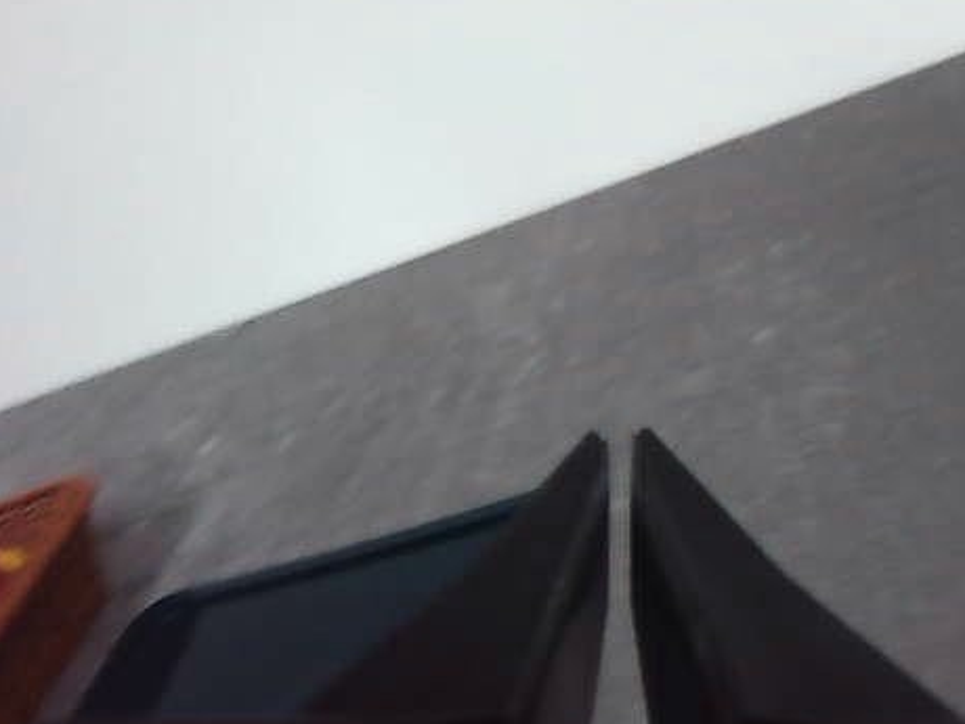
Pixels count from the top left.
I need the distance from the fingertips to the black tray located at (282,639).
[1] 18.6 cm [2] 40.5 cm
[2]
